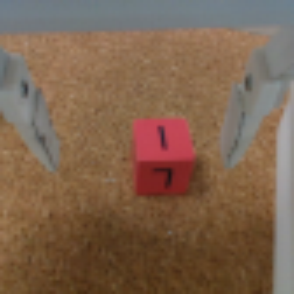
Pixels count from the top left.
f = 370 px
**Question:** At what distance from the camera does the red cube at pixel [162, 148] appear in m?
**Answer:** 0.221 m

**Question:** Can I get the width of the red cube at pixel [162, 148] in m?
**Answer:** 0.035 m

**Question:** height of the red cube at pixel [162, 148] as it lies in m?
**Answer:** 0.037 m

